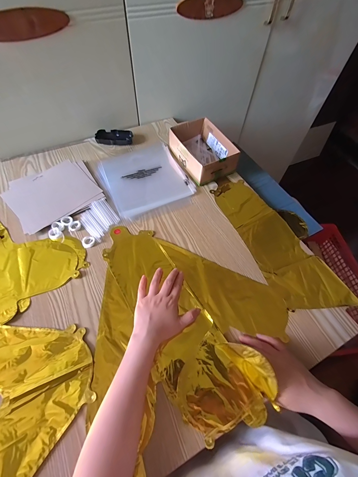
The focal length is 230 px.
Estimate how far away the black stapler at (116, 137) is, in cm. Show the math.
Edge pixels: (94, 136), (132, 138)
True size ≈ 11.7 cm
Size in pixels = √((132 − 94)² + (138 − 136)²) = 38 px
Distance = focal length × true size / size in pixels = 230 × 11.7 / 38 = 70.8 cm
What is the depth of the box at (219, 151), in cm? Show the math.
Edge pixels: (180, 123), (225, 176)
True size ≈ 19.7 cm
Size in pixels = √((225 − 180)² + (176 − 123)²) = 70 px
Distance = focal length × true size / size in pixels = 230 × 19.7 / 70 = 64.7 cm
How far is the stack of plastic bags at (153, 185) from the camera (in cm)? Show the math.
Edge pixels: (108, 192), (179, 166)
True size ≈ 20.8 cm
Size in pixels = √((179 − 108)² + (192 − 166)²) = 76 px
Distance = focal length × true size / size in pixels = 230 × 20.8 / 76 = 62.9 cm
